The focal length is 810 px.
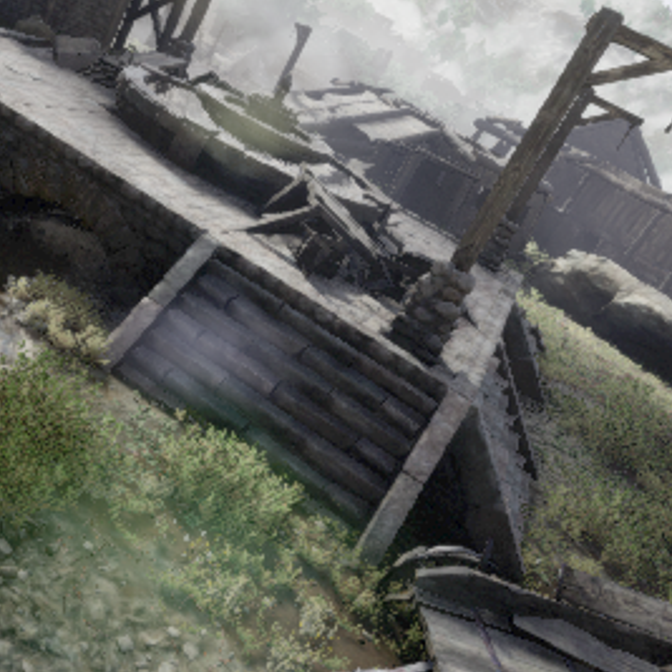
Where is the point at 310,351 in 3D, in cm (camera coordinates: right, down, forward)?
(-37, 12, 1009)

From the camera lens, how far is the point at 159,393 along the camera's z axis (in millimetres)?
9564

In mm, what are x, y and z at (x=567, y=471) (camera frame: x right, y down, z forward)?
(3790, 2149, 14803)

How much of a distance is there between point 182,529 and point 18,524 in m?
1.67

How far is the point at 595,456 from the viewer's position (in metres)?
16.5

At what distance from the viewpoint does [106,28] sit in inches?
1101

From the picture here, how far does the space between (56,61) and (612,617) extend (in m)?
13.9

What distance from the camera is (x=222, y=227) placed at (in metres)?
11.5

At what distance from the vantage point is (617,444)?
1692 cm

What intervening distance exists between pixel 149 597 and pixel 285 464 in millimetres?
2898

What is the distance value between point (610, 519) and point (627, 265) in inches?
1140

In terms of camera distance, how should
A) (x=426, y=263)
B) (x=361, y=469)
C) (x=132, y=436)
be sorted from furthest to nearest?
1. (x=426, y=263)
2. (x=361, y=469)
3. (x=132, y=436)

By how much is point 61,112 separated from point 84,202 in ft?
9.04

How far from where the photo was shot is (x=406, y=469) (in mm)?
9518

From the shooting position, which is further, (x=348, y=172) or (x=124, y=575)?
(x=348, y=172)

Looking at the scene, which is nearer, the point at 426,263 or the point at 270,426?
the point at 270,426

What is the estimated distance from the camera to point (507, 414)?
44.7 ft

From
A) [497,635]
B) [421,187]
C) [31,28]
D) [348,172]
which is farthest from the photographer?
[421,187]

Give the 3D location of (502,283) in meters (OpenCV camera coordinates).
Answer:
(3.73, -1.38, 19.42)

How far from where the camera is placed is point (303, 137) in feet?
55.2

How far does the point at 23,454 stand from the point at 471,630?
424cm

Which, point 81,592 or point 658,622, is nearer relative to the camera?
point 81,592

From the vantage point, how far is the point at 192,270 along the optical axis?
1019cm
